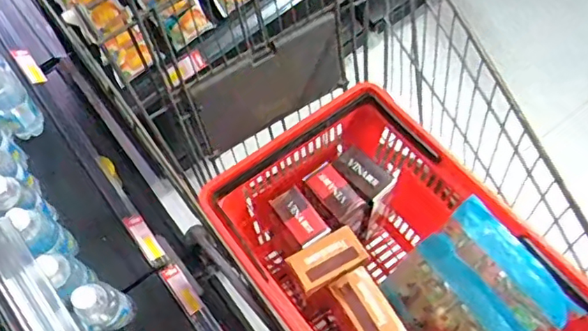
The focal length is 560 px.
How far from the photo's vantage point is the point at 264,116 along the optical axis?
3.258 ft

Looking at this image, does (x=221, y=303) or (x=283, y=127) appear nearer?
(x=283, y=127)

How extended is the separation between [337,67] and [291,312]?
434 millimetres

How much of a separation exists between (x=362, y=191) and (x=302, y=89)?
21.9 cm

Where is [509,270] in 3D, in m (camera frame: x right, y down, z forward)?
(0.268, 0.133, 0.736)

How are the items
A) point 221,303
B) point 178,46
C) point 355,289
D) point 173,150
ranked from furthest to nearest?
point 221,303, point 178,46, point 173,150, point 355,289

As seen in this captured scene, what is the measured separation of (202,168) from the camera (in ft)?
3.08

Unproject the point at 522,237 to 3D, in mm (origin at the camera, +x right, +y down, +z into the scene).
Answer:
(290, 93, 755)

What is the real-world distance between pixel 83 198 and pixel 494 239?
70.5 centimetres

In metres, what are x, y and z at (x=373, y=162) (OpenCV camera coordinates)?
(0.121, -0.005, 0.886)

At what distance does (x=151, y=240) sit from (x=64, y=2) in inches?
20.89

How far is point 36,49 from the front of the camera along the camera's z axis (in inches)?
52.77

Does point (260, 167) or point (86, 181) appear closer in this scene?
point (260, 167)

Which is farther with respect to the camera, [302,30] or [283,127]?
[283,127]

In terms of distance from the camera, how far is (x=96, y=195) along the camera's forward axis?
101.9 cm

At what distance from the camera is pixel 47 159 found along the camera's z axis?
1.02 metres

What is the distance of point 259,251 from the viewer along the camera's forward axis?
0.96 meters

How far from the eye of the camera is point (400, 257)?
3.337ft

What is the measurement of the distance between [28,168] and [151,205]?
0.38 m

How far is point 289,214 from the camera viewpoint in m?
0.83

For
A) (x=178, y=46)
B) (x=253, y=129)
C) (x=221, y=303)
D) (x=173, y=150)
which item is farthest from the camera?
(x=221, y=303)

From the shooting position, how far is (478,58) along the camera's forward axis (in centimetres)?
79.8

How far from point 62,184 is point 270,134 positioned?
0.41 metres
